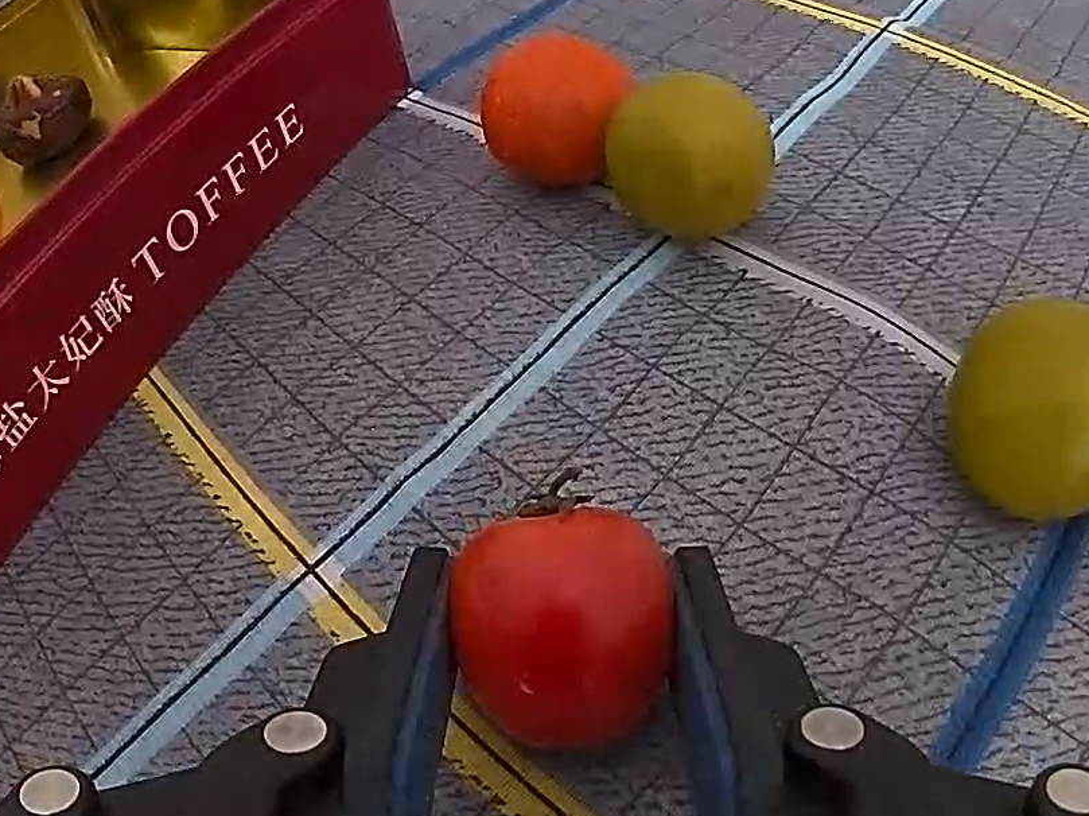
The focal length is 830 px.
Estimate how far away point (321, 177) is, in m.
0.216
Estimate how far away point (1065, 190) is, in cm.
17.8
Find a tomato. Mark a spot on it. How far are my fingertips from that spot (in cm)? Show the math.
Where the fingertips would meet: pixel (564, 590), depth: about 12.9 cm
Tomato: pixel (564, 628), depth: about 9.8 cm
Ahead = object depth - fingertip depth = 9.8 - 12.9 = -3.1 cm
Right of the fingertips: about 0.0 cm
Down from the fingertips: about -0.4 cm
Total distance = sqrt(ahead^2 + right^2 + down^2) = sqrt((-3.1)^2 + 0.0^2 + (-0.4)^2) = 3.1 cm
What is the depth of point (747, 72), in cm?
22.5
